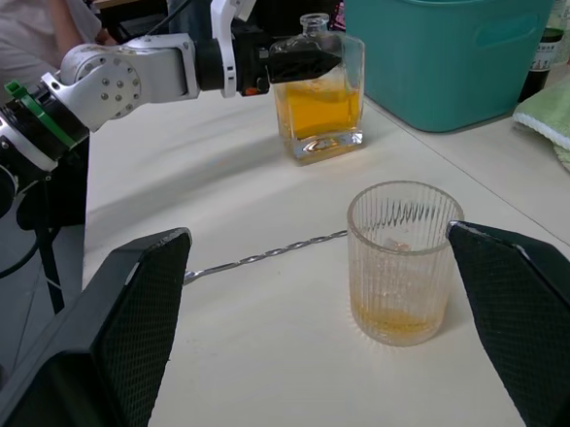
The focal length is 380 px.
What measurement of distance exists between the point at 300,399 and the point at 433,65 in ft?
1.170

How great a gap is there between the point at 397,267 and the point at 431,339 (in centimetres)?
8.8

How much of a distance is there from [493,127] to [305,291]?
325 millimetres

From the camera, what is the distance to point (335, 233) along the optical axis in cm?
35.2

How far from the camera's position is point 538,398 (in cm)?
6.9

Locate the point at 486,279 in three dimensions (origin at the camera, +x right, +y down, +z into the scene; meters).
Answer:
(0.045, 0.015, 0.085)

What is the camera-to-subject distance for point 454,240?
10.1 cm

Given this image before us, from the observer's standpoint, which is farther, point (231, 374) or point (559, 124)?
point (559, 124)

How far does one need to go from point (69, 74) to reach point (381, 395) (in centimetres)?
34.5

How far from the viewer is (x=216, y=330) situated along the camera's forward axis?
0.289 m

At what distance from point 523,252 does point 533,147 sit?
0.425 m

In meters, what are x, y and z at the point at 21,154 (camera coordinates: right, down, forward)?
(-0.220, -0.049, 0.315)

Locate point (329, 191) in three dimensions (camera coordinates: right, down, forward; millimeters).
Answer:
(47, -23, 401)

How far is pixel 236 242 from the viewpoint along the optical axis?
35.9 cm

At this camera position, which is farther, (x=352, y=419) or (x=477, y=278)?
(x=352, y=419)

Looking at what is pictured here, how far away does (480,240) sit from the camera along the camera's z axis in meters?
0.087

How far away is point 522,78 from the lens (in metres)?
0.439

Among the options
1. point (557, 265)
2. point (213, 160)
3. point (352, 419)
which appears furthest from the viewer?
point (213, 160)

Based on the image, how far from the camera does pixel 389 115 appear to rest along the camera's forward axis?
508mm

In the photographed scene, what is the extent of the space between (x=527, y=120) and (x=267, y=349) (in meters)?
0.368

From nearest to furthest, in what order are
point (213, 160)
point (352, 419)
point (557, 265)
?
point (557, 265) < point (352, 419) < point (213, 160)

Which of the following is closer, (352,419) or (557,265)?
(557,265)

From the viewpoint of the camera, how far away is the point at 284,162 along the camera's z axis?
45.3 centimetres
